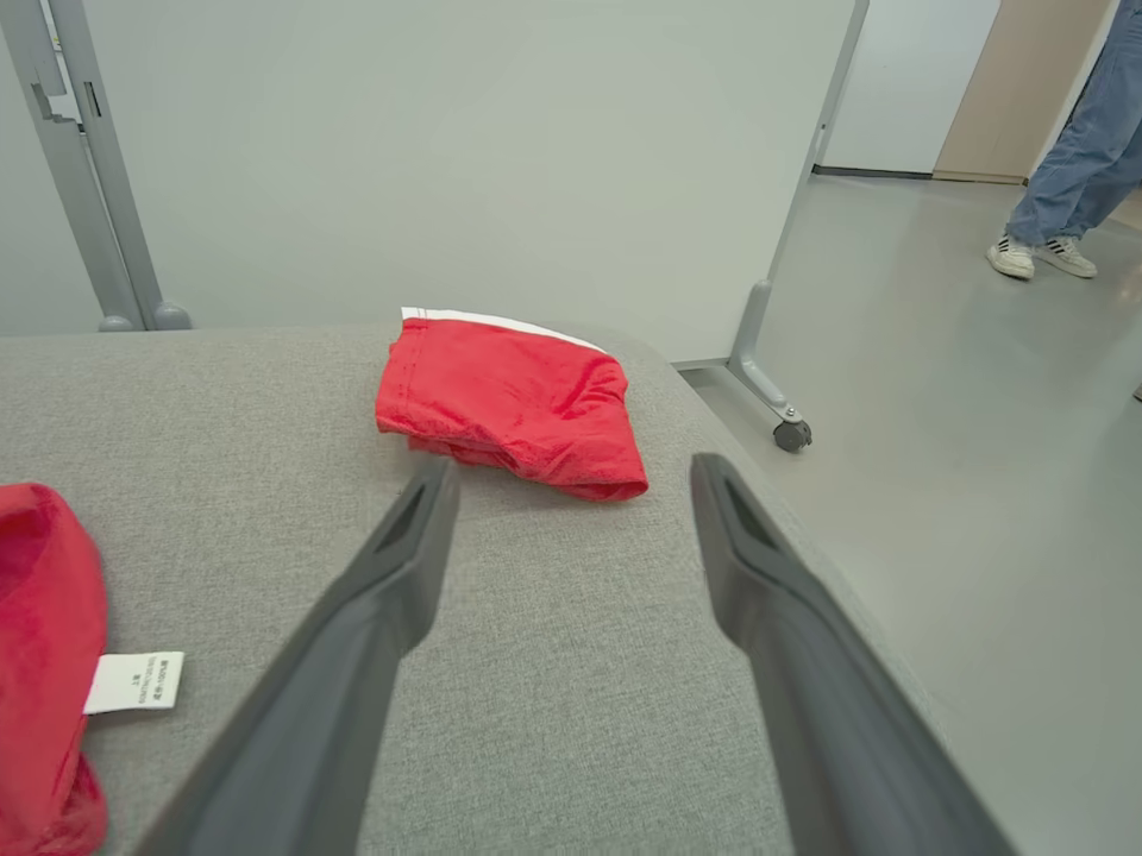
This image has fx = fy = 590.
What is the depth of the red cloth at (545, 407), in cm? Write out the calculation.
True size: about 15.3 cm
Endpoints: (387, 361), (631, 433)
Size in pixels = sqrt((631 - 387)^2 + (433 - 361)^2) = 254 px
Distance = focal length * true size / size in pixels = 590 * 15.3 / 254 = 35.5 cm
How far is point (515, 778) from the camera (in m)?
0.223
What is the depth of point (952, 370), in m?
1.484
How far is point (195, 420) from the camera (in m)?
0.358
